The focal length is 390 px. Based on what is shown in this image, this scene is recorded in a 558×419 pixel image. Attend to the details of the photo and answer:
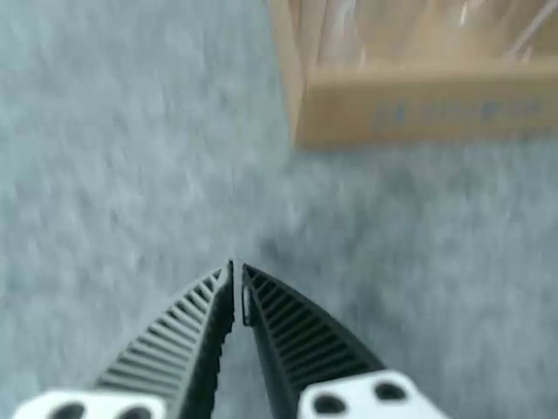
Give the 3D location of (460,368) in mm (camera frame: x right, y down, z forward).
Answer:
(70, 60, 151)

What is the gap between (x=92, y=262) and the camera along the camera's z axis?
174 mm

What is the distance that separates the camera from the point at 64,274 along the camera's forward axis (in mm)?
172

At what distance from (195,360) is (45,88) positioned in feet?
0.645

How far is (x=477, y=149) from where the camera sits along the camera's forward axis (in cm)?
19.3

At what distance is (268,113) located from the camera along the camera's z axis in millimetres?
207

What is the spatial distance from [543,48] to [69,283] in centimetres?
27.3

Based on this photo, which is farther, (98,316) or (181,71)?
(181,71)

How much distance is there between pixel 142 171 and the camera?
7.57 inches

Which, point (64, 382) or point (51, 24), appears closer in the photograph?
point (64, 382)

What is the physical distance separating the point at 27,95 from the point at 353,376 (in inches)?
8.84

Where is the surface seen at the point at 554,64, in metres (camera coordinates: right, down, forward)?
(0.123, -0.066, 0.174)

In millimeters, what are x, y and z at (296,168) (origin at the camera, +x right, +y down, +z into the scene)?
(9, -21, 191)

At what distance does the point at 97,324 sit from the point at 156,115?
107mm

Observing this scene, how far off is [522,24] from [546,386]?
197mm

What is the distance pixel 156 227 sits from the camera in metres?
0.180

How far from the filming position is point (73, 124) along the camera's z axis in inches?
8.09

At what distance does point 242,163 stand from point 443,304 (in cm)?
11.0

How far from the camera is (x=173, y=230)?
0.179 metres

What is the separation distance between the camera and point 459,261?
0.169 metres

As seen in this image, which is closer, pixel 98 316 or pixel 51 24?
pixel 98 316
